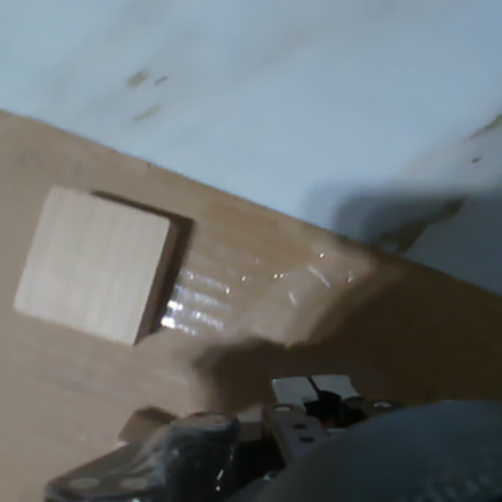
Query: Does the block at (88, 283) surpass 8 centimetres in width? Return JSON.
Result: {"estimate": false}
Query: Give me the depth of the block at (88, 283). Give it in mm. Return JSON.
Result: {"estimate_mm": 237}
